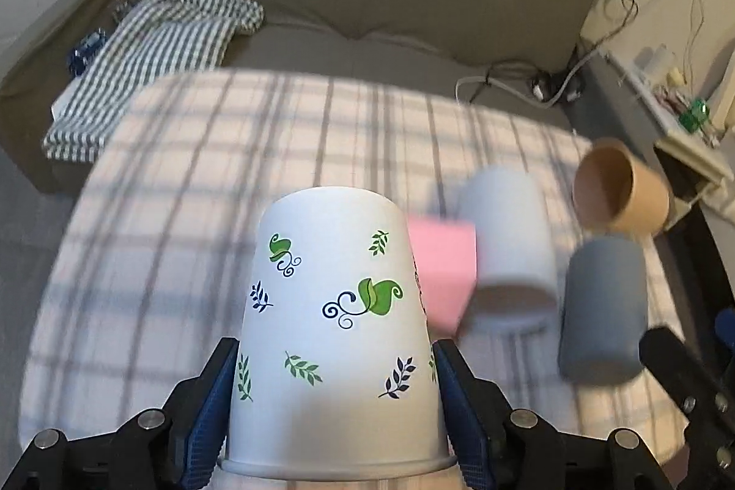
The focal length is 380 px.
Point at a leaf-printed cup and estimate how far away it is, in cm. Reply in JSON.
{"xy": [334, 385], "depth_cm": 7.9}
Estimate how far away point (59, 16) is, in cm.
50.4
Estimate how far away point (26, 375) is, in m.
0.173
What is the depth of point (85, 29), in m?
0.594
